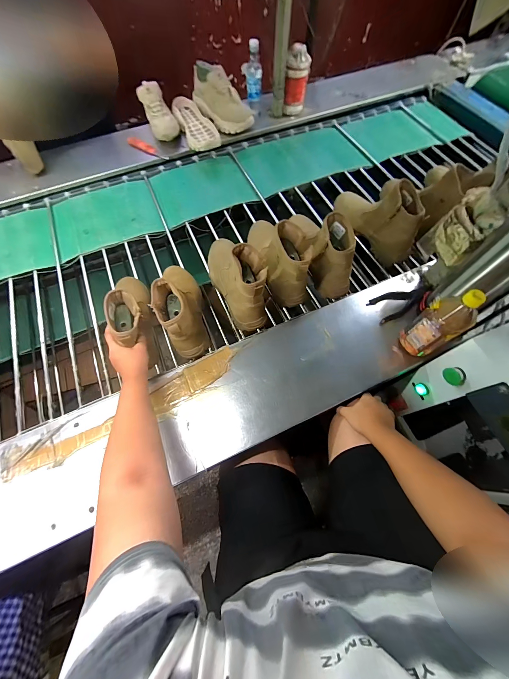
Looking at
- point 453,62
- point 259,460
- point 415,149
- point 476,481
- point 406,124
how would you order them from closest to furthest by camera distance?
point 259,460, point 476,481, point 415,149, point 406,124, point 453,62

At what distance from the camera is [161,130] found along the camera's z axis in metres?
1.041

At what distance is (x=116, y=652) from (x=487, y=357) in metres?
0.652

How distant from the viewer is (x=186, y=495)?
1191mm

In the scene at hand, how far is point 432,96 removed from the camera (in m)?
1.342

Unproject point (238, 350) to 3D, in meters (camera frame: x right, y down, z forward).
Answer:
(-0.040, 0.028, 0.659)

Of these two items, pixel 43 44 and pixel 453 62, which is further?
pixel 453 62

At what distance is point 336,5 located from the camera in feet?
3.740

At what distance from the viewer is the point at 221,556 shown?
21.93 inches

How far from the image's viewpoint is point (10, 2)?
3.123 ft

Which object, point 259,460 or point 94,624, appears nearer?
point 94,624

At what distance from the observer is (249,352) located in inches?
25.89

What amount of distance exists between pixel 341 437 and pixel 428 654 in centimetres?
40.0

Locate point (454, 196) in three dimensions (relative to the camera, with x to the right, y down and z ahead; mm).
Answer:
(562, -403, 738)

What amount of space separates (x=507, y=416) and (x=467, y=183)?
0.647 m

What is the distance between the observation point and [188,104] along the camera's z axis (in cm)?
111.6

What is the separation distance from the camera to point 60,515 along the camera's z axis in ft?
1.745

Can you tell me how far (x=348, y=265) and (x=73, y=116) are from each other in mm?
1464

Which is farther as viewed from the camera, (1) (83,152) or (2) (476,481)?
(1) (83,152)

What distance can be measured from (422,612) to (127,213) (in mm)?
1173

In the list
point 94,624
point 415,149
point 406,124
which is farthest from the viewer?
point 406,124

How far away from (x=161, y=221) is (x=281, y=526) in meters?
0.966

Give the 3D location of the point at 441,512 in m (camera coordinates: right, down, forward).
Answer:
(0.278, 0.258, 0.391)
